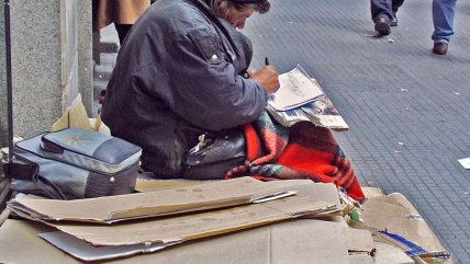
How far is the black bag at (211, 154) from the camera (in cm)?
370.3
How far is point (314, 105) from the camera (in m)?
3.908
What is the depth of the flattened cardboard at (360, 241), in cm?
302.0
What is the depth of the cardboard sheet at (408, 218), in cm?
381.1
